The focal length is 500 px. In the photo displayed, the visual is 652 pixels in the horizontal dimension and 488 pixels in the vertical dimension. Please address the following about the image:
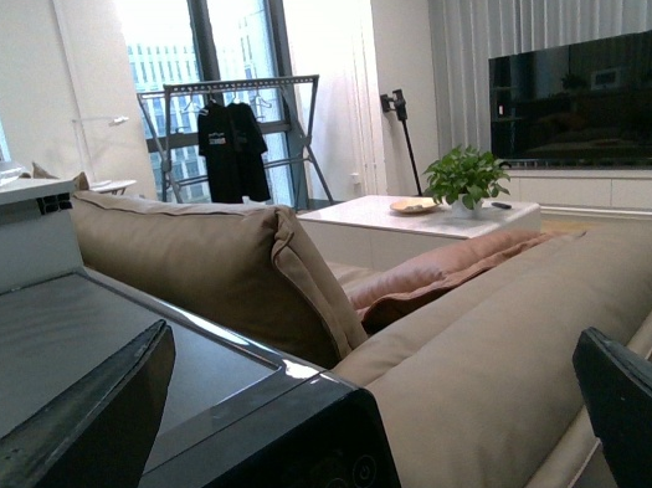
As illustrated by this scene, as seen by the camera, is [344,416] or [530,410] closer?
[344,416]

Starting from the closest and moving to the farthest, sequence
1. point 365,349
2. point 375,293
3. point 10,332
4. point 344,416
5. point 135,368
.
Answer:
point 135,368 → point 344,416 → point 10,332 → point 365,349 → point 375,293

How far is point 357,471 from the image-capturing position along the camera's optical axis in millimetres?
271

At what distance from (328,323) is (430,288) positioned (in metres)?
0.372

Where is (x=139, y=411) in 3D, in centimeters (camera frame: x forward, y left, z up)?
(8.5, 3.2, -2.9)

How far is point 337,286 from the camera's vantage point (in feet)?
2.393

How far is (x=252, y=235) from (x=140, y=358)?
0.598 metres

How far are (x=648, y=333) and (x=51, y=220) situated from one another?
887 millimetres

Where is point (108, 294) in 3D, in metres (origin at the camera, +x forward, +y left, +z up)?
(0.550, 0.243, -0.057)

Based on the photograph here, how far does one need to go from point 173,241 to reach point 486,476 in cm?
56.4

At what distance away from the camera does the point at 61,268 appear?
0.654 metres

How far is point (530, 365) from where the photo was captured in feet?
1.830

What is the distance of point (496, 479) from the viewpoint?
0.446m

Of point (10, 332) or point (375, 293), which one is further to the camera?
point (375, 293)

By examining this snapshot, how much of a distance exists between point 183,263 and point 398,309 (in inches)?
16.92

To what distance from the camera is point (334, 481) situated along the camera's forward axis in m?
0.261

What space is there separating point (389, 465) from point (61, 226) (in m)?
0.561

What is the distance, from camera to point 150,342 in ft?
0.292

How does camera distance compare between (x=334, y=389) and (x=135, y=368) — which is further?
(x=334, y=389)

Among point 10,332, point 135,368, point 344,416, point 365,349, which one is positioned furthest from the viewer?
point 365,349

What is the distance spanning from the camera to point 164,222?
838 mm

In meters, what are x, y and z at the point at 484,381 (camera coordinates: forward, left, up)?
(0.519, -0.167, -0.145)

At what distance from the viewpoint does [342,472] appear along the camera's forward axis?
0.265 meters
